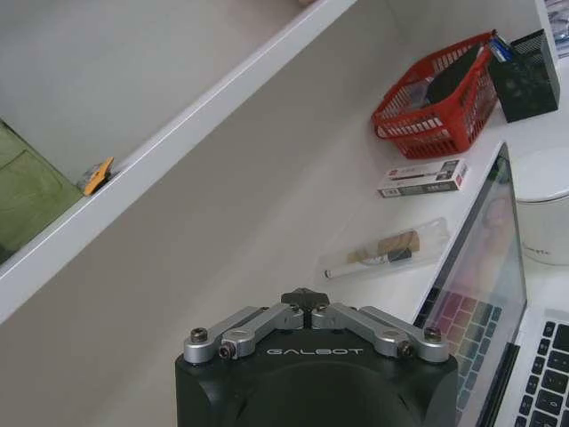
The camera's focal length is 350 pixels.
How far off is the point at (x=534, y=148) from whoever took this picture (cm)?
Somewhere near 53.3cm.
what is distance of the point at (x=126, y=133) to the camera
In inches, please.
It's 17.2in away.
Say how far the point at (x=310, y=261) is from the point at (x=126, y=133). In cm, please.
Approximately 35.1cm.
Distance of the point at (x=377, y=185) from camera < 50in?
Yes.
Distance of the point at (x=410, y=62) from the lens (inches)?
About 30.2in.
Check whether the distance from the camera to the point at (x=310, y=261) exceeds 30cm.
Yes.
